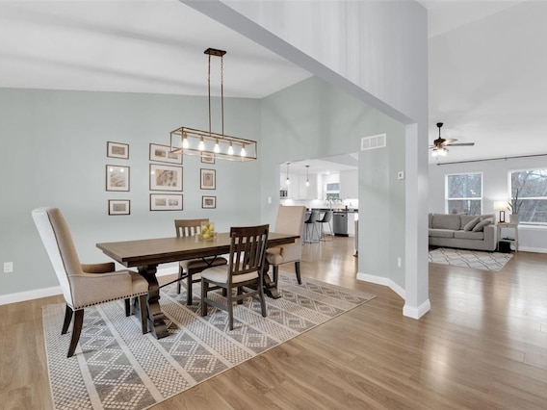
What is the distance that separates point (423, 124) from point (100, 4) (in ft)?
9.83

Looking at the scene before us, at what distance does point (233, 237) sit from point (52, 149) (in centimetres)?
282

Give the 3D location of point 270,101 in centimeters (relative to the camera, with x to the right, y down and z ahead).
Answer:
(-5, -198, 546)

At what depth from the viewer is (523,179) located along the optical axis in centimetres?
727

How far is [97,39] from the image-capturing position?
2.72m

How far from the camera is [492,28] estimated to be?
2617 millimetres

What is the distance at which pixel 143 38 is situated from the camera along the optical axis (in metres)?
2.84

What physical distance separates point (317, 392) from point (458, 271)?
4.08 meters

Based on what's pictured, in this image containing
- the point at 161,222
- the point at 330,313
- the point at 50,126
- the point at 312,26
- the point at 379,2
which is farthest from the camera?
the point at 161,222

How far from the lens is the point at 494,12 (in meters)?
2.48

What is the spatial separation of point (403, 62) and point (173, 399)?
314 centimetres

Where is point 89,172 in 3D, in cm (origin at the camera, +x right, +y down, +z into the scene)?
(-244, -43, 390)

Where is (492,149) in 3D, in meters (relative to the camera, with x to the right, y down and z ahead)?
(5.34, -1.35, 6.66)

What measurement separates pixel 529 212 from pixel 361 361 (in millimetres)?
8031

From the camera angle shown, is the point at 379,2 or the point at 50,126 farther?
the point at 50,126

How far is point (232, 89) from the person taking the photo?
4.86 m

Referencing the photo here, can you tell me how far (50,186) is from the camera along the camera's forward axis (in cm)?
365

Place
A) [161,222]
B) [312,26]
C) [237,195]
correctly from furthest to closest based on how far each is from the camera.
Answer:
[237,195], [161,222], [312,26]

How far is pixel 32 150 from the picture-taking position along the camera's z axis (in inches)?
139

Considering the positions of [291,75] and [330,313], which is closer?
[330,313]

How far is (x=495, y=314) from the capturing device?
9.36ft

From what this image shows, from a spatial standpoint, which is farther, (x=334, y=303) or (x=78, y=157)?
(x=78, y=157)

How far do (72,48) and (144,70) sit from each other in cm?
87
